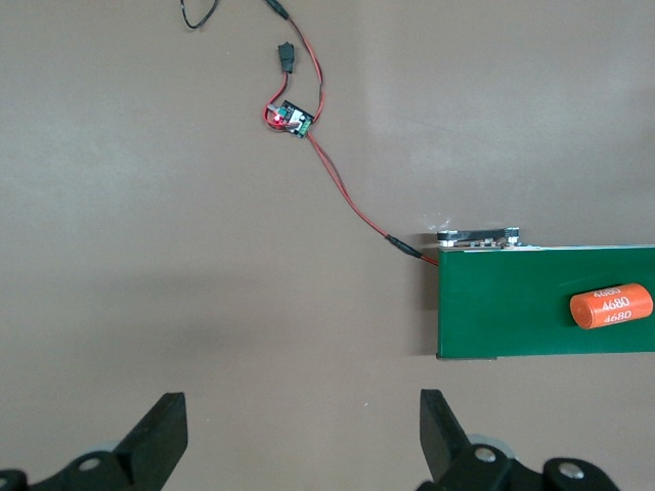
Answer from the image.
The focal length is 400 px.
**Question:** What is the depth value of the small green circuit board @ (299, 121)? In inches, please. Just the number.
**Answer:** 22.0

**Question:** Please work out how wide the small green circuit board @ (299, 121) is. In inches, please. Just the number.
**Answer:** 2.0

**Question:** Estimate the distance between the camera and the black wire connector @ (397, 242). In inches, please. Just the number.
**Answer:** 23.3

